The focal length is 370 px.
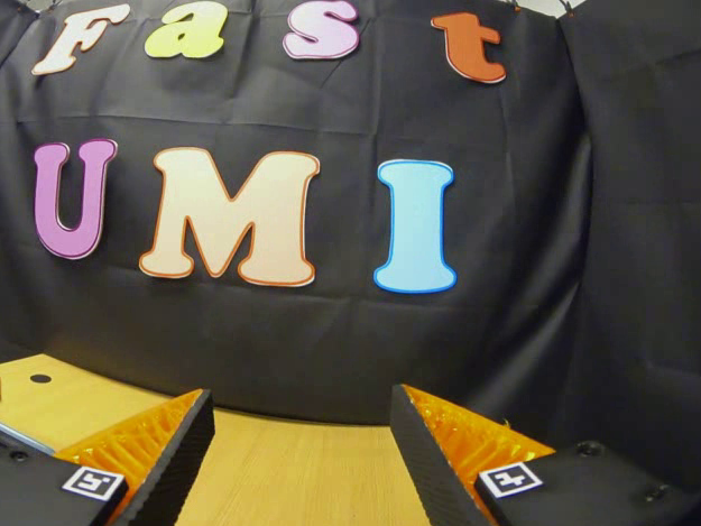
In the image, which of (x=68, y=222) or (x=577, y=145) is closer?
(x=68, y=222)

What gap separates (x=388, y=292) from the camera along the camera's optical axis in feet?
2.40

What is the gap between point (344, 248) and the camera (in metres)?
0.73

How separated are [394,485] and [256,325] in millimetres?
445

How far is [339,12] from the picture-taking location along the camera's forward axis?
0.74 metres

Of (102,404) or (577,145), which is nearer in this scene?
(102,404)

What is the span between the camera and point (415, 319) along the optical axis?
73.2cm

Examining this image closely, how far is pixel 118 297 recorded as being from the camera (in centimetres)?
66.4

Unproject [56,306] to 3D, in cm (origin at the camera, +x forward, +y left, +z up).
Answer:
(64.6, 69.7, -14.1)

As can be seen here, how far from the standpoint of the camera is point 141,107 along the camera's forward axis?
0.67m

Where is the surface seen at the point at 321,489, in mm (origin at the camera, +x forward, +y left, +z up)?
(478, 32, -424)

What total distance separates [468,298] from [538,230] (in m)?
0.25

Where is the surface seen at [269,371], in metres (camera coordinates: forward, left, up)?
(0.705, 0.162, -0.261)

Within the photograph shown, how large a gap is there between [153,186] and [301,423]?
66.3 cm

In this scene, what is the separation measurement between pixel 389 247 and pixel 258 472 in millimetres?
551

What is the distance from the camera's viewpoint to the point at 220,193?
0.69m

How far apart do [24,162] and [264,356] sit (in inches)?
33.85

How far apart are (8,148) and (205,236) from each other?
70.6 cm

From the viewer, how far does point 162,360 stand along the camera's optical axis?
0.69 meters

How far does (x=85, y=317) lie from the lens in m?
0.66

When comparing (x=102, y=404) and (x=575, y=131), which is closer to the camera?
(x=102, y=404)
